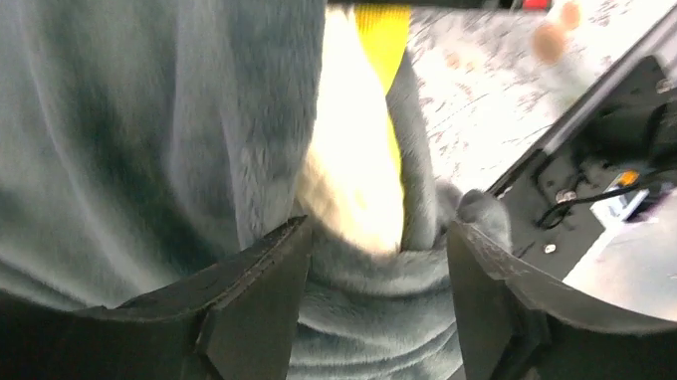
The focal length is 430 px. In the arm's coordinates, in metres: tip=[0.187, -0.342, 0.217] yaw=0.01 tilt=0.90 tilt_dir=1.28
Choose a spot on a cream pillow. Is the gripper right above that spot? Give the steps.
Cream pillow: at (355, 164)
Where the gripper would land: (363, 223)
Offset right in the picture ≈ -0.005 m
Offset up in the picture ≈ 0.021 m
Picture right, in the arm's axes = (cos(yaw), sin(yaw)) = (cos(0.01), sin(0.01)) = (1.000, 0.010)
Picture up, in the arm's axes = (-sin(yaw), cos(yaw)) = (-0.010, 1.000)
Move = offset right × picture right + offset up × picture up = -0.005 × (1.000, 0.010) + 0.021 × (-0.010, 1.000) = (-0.005, 0.021) m
Target = tip + move = (0.187, -0.342) + (-0.005, 0.021) = (0.182, -0.321) m
Length of the move = √((-0.005)² + 0.021²) = 0.022 m
Lined up (within 0.02 m)? 0.022 ≥ 0.02, so no
